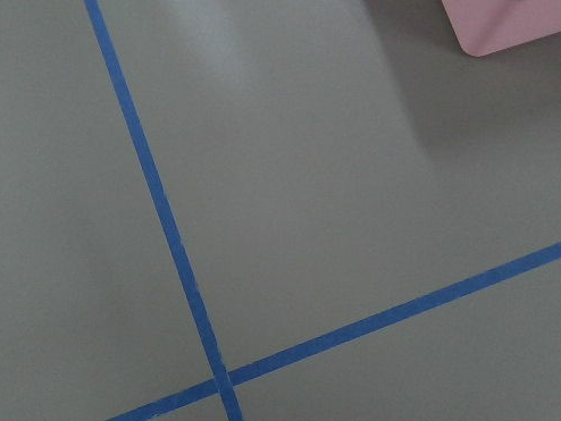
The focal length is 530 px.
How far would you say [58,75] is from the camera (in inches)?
16.06

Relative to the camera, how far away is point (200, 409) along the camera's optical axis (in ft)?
1.156

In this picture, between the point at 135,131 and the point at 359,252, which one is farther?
the point at 135,131

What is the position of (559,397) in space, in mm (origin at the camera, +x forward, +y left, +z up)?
(346, -183, -123)

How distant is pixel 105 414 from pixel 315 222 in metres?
0.195

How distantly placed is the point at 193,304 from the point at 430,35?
10.48 inches

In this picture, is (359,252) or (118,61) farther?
(118,61)

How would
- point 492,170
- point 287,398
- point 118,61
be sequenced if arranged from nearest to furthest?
1. point 287,398
2. point 492,170
3. point 118,61

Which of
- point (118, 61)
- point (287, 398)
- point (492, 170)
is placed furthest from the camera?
point (118, 61)

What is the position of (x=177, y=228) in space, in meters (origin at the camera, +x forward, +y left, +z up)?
(0.379, 0.074, -0.013)

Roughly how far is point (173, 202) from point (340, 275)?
0.131 meters

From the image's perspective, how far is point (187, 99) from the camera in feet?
1.312

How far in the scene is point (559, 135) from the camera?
38.4 cm

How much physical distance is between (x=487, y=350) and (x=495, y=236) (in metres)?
0.078

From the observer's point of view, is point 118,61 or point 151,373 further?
point 118,61

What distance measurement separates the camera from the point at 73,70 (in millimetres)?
408

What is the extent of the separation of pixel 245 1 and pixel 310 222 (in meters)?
0.183

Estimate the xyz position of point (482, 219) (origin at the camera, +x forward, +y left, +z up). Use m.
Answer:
(0.373, -0.141, -0.006)

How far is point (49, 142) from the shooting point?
39.7cm

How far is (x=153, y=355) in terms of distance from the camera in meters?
0.361

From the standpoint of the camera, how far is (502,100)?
391 millimetres

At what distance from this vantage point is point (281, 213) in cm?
37.9

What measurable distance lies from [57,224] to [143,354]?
11.5 centimetres
